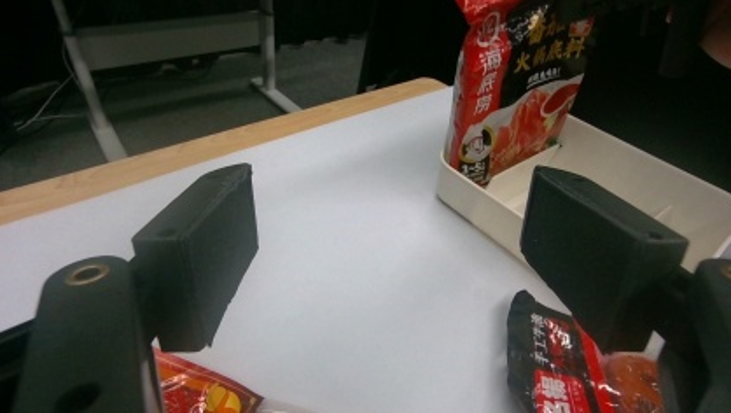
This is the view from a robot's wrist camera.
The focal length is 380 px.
[request] Determine whether the tray near (628, 163) is located at a distance greater than 0.2 metres from the camera. Answer yes or no.
[reply] yes
[request] What distance separates the tray near (628, 163) from the pouch near (516, 79)? Use a full sentence.
[reply] The real-world distance between the tray near (628, 163) and the pouch near (516, 79) is approximately 0.15 metres.
[request] How far is the pouch near (516, 79) from me, looking through this camera? Use a full sentence.
[reply] The distance between the lens and the pouch near (516, 79) is 0.33 metres.
[request] How far away does point (480, 98) sit from the point where this was shot? Use a full sentence.
[reply] From the lens, point (480, 98) is about 0.33 metres away.
[request] Along the viewing direction, how far away is point (236, 140)? Use a full sentence.
[reply] The depth at point (236, 140) is 0.48 metres.
[request] Is point (53, 23) or is point (556, 357) the farther one from the camera? Use a full sentence.
[reply] Of point (53, 23) and point (556, 357), the one sitting further away is point (53, 23).
[request] How far back from the lens is point (23, 156)? Use a full sentence.
[reply] From the viewpoint of this photo, point (23, 156) is 1.38 metres away.
[request] Determine whether point (62, 328) is positioned farther from the camera than point (35, 133). Answer yes or no.
[reply] no
